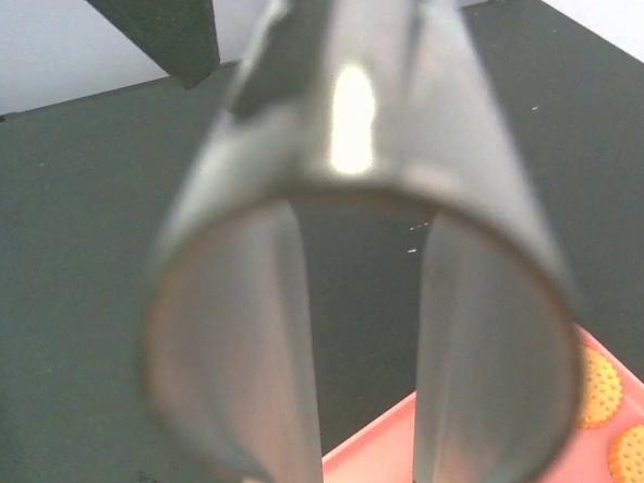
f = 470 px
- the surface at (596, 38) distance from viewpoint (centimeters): 54.0
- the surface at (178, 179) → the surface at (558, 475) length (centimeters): 31.9
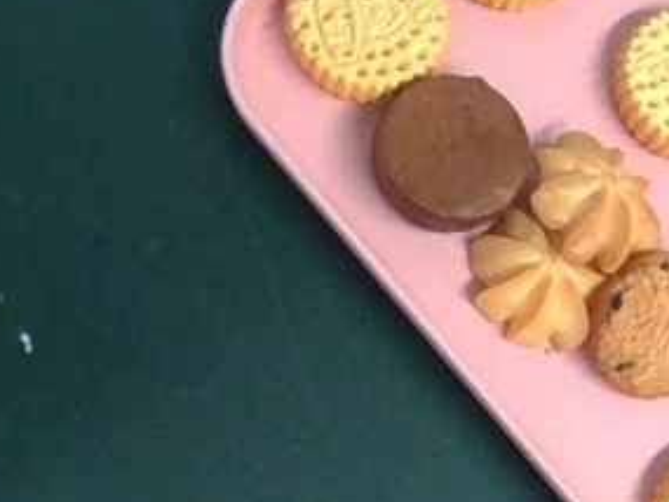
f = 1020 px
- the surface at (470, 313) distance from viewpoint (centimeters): 29.1
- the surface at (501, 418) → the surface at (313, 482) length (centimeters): 5.4
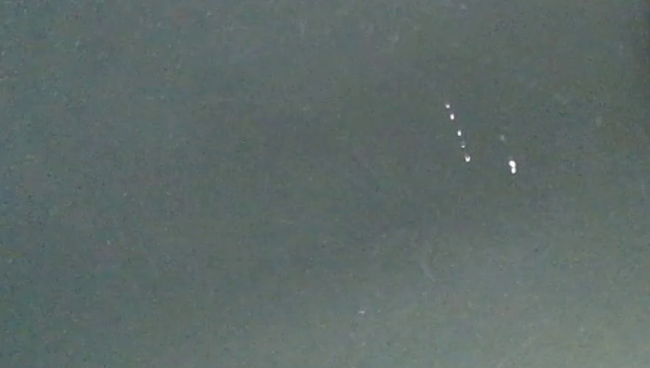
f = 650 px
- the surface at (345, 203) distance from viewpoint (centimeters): 29.7
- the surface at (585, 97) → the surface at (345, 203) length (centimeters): 11.8
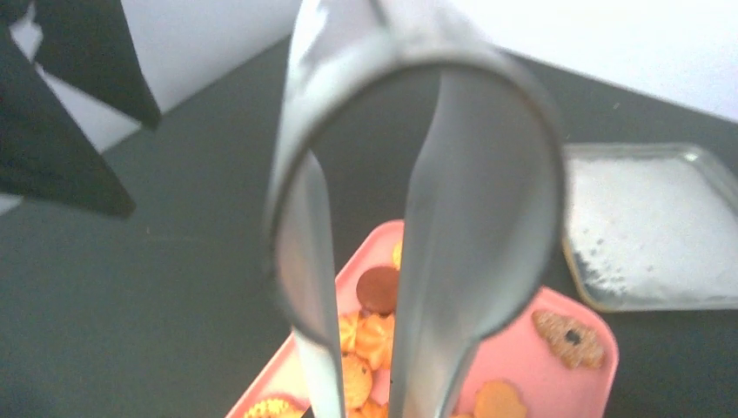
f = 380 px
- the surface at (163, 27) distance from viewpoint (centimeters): 51.9
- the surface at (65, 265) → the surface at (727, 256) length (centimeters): 62.2
